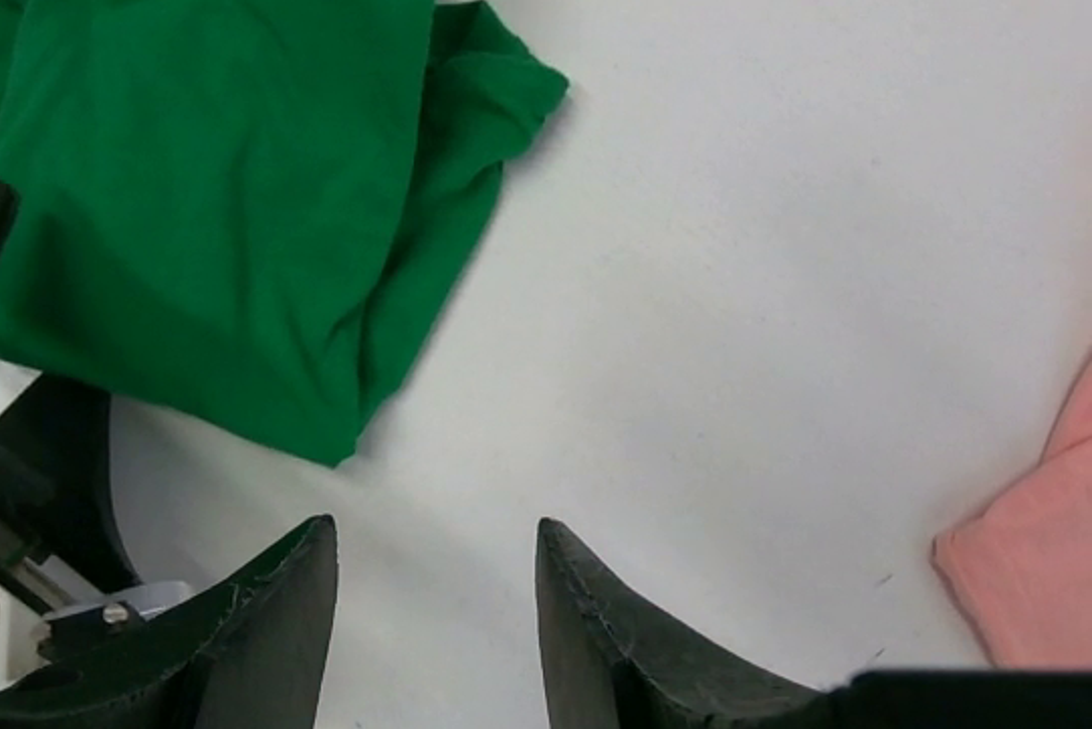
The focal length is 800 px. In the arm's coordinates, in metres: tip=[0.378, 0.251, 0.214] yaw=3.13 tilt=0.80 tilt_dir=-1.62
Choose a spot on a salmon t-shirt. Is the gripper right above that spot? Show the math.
Salmon t-shirt: at (1032, 544)
Spot straight below the gripper: (437, 445)
Gap right in the image: about 0.264 m
Gap up in the image: about -0.043 m
Image right, in the arm's axes = (cos(yaw), sin(yaw)) = (cos(3.13), sin(3.13)) = (-1.000, 0.012)
Image up, in the arm's axes = (-sin(yaw), cos(yaw)) = (-0.012, -1.000)
Move = gap right * image right + gap up * image up = 0.264 * (-1.000, 0.012) + (-0.043) * (-0.012, -1.000) = (-0.263, 0.046) m
New position = tip + move = (0.378, 0.251) + (-0.263, 0.046) = (0.115, 0.297) m
Distance to move = sqrt((-0.263)^2 + 0.046^2) = 0.267 m
Lined up (within 0.02 m)? 0.267 >= 0.02, so no
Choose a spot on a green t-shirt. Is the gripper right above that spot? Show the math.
Green t-shirt: at (204, 180)
Spot straight below the gripper: (437, 445)
Gap right in the image: about -0.090 m
Gap up in the image: about 0.106 m
Image right, in the arm's axes = (cos(yaw), sin(yaw)) = (cos(3.13), sin(3.13)) = (-1.000, 0.012)
Image up, in the arm's axes = (-sin(yaw), cos(yaw)) = (-0.012, -1.000)
Move = gap right * image right + gap up * image up = -0.090 * (-1.000, 0.012) + 0.106 * (-0.012, -1.000) = (0.089, -0.107) m
New position = tip + move = (0.378, 0.251) + (0.089, -0.107) = (0.467, 0.144) m
Distance to move = sqrt(0.089^2 + (-0.107)^2) = 0.139 m
Lined up (within 0.02 m)? 0.139 >= 0.02, so no
